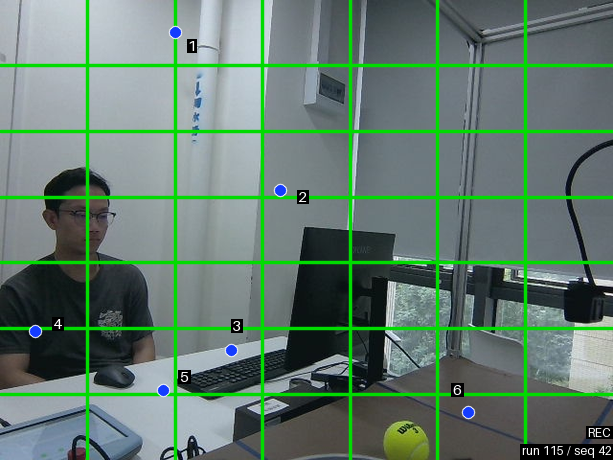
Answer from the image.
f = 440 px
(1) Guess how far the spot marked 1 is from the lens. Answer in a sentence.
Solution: The range from the camera to the spot marked 1 is 261 cm.
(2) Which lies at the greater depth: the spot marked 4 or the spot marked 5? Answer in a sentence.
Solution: In terms of distance to the camera, between the spot marked 4 and the spot marked 5 the larger belongs to the spot marked 4.
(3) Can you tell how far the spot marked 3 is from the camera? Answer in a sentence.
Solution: The camera is separated from the spot marked 3 by 152 cm.
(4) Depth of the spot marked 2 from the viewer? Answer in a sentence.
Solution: The camera sees the spot marked 2 at a depth of 247 cm.
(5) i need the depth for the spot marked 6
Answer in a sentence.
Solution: In this image, the depth of the spot marked 6 is roughly 89 cm.
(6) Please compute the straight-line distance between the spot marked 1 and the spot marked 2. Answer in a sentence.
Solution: A string stretched from the spot marked 1 to the spot marked 2 would measure 114 cm.
